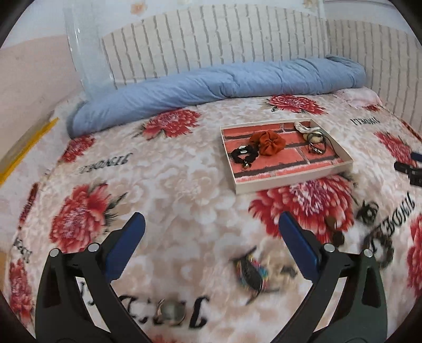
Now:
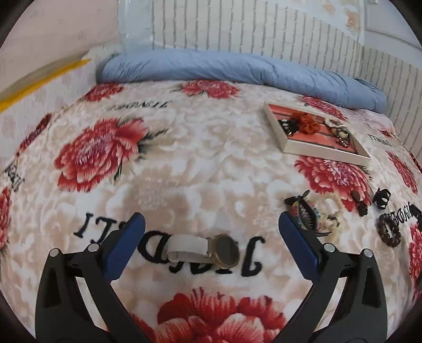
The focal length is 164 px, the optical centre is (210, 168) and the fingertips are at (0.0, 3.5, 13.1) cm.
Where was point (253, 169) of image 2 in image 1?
[199, 228]
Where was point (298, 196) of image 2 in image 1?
[241, 256]
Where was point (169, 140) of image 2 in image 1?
[127, 206]
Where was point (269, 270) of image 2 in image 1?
[212, 324]
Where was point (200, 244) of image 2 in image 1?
[149, 308]
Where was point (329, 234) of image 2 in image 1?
[280, 289]
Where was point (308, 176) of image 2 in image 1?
[266, 218]
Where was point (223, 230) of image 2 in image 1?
[173, 292]
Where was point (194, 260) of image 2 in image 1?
[152, 317]
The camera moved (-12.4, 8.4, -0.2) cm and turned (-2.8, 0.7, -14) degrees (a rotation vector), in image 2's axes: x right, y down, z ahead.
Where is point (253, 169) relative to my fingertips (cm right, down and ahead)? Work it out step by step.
Same point in image 1: (199, 228)
Lens distortion: small
Corrected for the turn = (199, 228) rotated by (2.8, -0.7, 14) degrees = (184, 215)
Parallax in x = 184 − 253 = -69 px
Pixels from centre = 184 − 210 = -26 px
Depth = (focal length × move right − pixels from centre × move ahead) / parallax = (164 × (-12.4) − (-26) × (-0.2)) / (-69) = (-2033.6 − 5.2) / (-69) = -2038.8 / (-69) = 29.5 cm
Right of the camera ≈ 7.9 cm
Down from the camera ≈ 0.3 cm
Offset = (right, down, depth) − fingertips = (7.9, 0.3, 29.5) − (0.0, 3.5, 13.1) = (7.9, -3.2, 16.4) cm
Is that point where the fingertips would close? no
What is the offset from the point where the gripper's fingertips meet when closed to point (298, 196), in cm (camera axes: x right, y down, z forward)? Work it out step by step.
Same point in image 1: (241, 256)
Lens distortion: too large to triangulate
Depth ≈ 22.0 cm
Right of the camera ≈ 13.2 cm
Down from the camera ≈ 4.4 cm
Offset = (right, down, depth) − fingertips = (13.2, 4.4, 22.0) − (0.0, 3.5, 13.1) = (13.2, 0.9, 8.9) cm
Is that point where the fingertips would close? no
